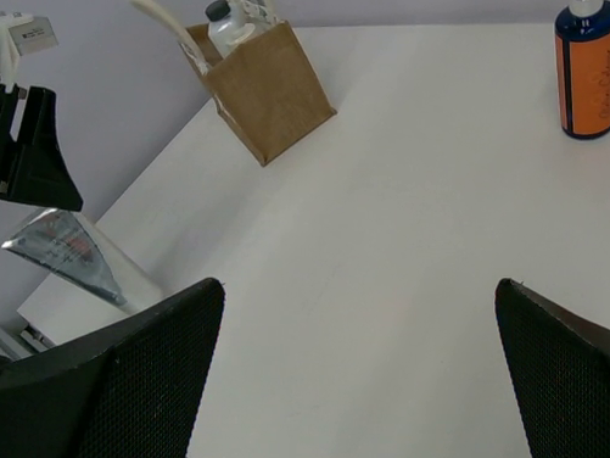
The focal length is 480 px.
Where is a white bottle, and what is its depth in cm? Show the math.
Position in the image: (229, 28)
Edges: (209, 36), (243, 11)
Size in the image = sqrt((243 - 209)**2 + (36 - 11)**2) = 42 px
Real size ~ 6.1 cm
Depth = focal length * real size / size in the image = 480 * 6.1 / 42 = 69.7 cm
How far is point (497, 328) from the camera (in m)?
0.430
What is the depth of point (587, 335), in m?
0.096
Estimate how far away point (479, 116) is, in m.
0.604
